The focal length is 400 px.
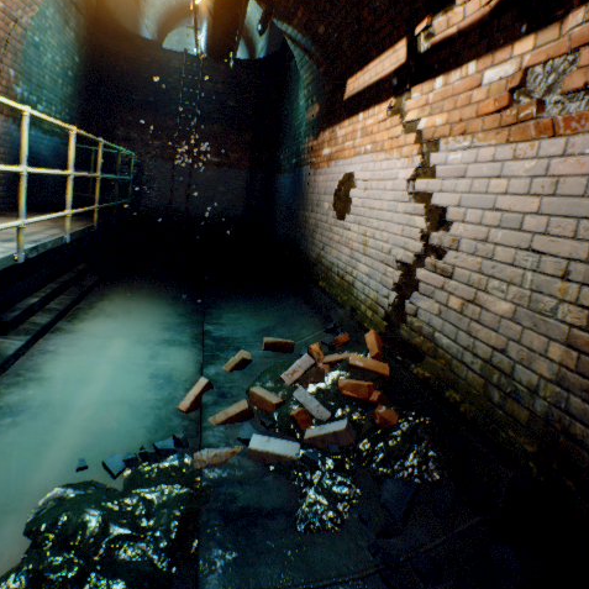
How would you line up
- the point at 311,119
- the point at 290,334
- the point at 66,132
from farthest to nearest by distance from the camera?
the point at 66,132
the point at 311,119
the point at 290,334

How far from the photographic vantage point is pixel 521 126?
2.04 m

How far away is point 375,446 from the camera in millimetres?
2525

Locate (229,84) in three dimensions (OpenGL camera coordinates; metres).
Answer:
(-1.73, 5.54, -9.91)

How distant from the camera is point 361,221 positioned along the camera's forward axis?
13.5ft

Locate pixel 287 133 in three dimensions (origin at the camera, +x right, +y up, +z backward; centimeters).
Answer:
(-17, 361, -856)

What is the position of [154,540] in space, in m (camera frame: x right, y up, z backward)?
(-0.70, -1.22, -2.08)

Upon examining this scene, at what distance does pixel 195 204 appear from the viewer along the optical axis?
1057cm

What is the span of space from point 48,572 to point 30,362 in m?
2.39

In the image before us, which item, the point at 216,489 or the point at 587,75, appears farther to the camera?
the point at 216,489

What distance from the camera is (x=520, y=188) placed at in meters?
2.07

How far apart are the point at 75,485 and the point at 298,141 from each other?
6.62 m

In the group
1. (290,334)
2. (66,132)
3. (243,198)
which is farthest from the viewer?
(243,198)

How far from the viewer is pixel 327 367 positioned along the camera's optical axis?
11.0 ft

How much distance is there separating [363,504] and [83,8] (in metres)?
10.3

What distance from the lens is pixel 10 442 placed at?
261 centimetres

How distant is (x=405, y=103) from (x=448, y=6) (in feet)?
2.43

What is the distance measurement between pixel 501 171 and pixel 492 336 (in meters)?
0.92

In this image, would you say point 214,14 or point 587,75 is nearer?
point 587,75

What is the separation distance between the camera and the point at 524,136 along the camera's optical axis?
2042 millimetres

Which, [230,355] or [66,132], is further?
[66,132]

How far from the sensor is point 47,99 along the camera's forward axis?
6.73 metres

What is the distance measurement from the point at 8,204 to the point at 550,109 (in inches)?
276
